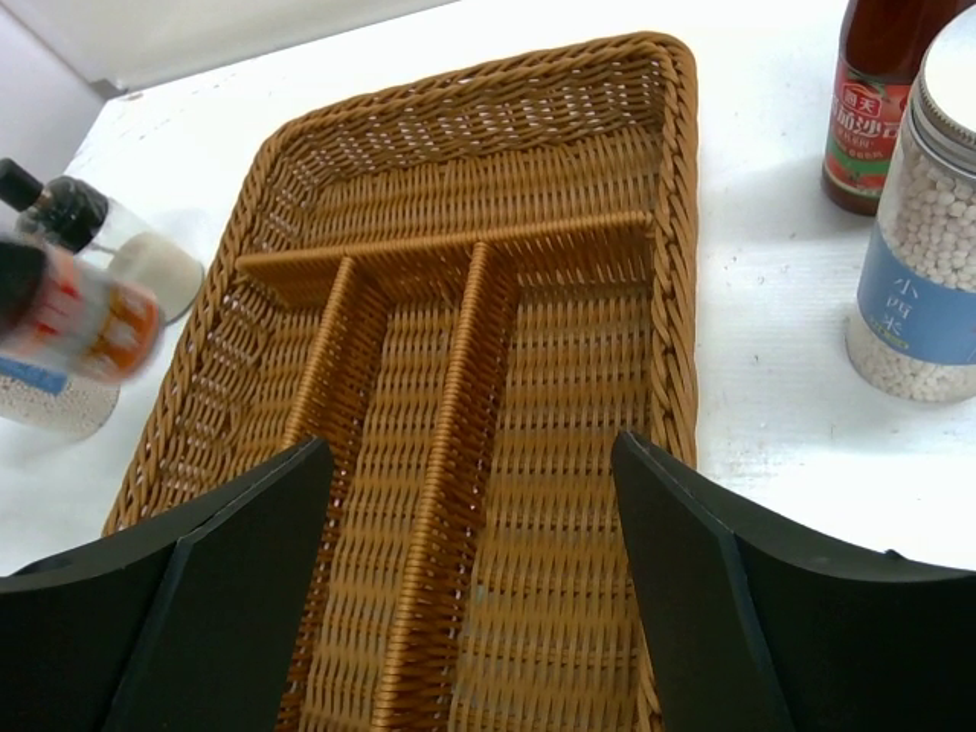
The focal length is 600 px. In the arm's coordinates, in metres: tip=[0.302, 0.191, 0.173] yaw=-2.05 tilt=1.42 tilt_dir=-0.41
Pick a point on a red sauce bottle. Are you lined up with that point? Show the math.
Red sauce bottle: pixel (886, 34)
Where the gripper would land if it went straight down: (605, 565)
Offset right in the picture ≈ 0.144 m
Offset up in the picture ≈ 0.156 m
Picture right, in the arm's axes = (cos(yaw), sin(yaw)) = (cos(-2.05), sin(-2.05)) = (-0.461, -0.887)
Picture up, in the arm's axes = (-sin(yaw), cos(yaw)) = (0.887, -0.461)
Move = offset right × picture right + offset up × picture up = 0.144 × (-0.461, -0.887) + 0.156 × (0.887, -0.461) = (0.072, -0.200) m
Goal = tip + move = (0.302, 0.191) + (0.072, -0.200) = (0.374, -0.009) m
Length of the move = √(0.072² + (-0.200)²) = 0.213 m
Lined up (within 0.02 m)? 0.213 ≥ 0.02, so no
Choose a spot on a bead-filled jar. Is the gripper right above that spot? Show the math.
Bead-filled jar: pixel (912, 324)
Where the gripper would land if it went straight down: (605, 565)
Offset right in the picture ≈ 0.130 m
Offset up in the picture ≈ 0.061 m
Picture right, in the arm's axes = (cos(yaw), sin(yaw)) = (cos(-2.05), sin(-2.05)) = (-0.461, -0.887)
Picture up, in the arm's axes = (-sin(yaw), cos(yaw)) = (0.887, -0.461)
Move = offset right × picture right + offset up × picture up = 0.130 × (-0.461, -0.887) + 0.061 × (0.887, -0.461) = (-0.006, -0.143) m
Goal = tip + move = (0.302, 0.191) + (-0.006, -0.143) = (0.296, 0.048) m
Length of the move = √((-0.006)² + (-0.143)²) = 0.143 m
Lined up (within 0.02 m)? 0.143 ≥ 0.02, so no
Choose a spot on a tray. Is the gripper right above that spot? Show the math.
Tray: pixel (449, 293)
Where the gripper would land if it went straight down: (605, 565)
Offset right in the picture ≈ -0.073 m
Offset up in the picture ≈ 0.160 m
Picture right, in the arm's axes = (cos(yaw), sin(yaw)) = (cos(-2.05), sin(-2.05)) = (-0.461, -0.887)
Picture up, in the arm's axes = (-sin(yaw), cos(yaw)) = (0.887, -0.461)
Move = offset right × picture right + offset up × picture up = -0.073 × (-0.461, -0.887) + 0.160 × (0.887, -0.461) = (0.176, -0.009) m
Goal = tip + move = (0.302, 0.191) + (0.176, -0.009) = (0.478, 0.182) m
Length of the move = √(0.176² + (-0.009)²) = 0.176 m
Lined up (within 0.02 m)? 0.176 ≥ 0.02, so no
